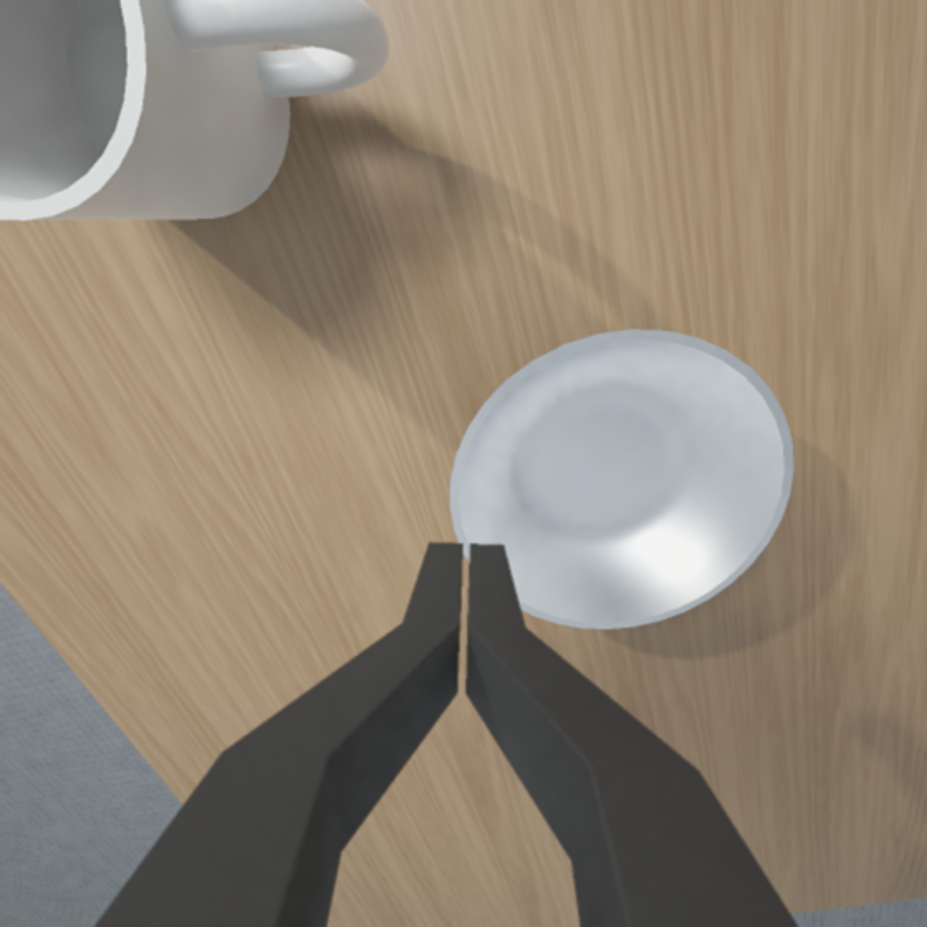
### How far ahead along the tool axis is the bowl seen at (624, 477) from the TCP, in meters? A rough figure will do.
0.11 m

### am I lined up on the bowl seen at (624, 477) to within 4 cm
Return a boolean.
false

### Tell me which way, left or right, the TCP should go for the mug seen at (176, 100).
left

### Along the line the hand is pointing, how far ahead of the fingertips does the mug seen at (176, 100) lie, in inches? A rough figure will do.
2 in

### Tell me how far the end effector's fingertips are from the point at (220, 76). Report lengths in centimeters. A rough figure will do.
12 cm

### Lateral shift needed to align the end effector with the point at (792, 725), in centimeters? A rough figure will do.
right by 16 cm

